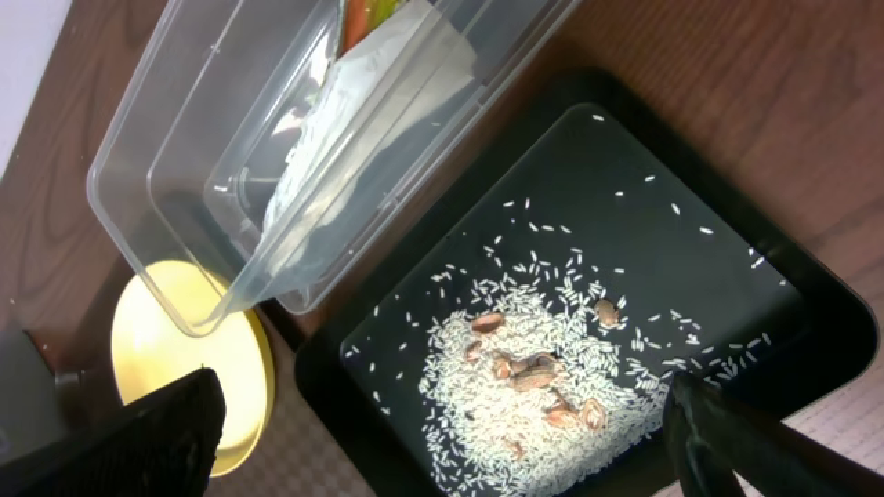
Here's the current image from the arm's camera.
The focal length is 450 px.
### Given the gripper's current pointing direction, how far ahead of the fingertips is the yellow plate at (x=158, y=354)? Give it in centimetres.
25.8 cm

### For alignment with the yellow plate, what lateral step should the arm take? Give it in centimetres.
26.0 cm to the left

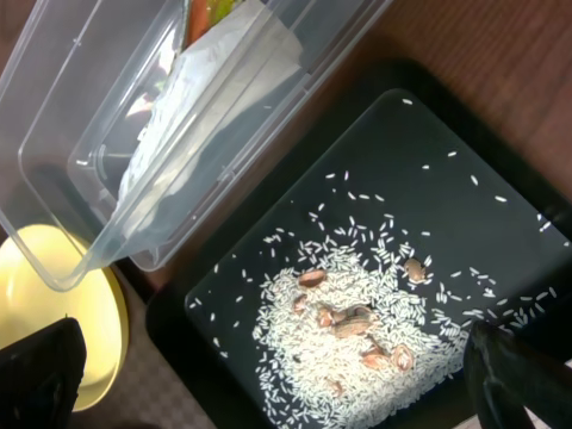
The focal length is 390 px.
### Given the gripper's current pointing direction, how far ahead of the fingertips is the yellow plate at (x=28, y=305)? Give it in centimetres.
25.8 cm

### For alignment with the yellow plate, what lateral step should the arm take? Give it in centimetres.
26.0 cm to the left

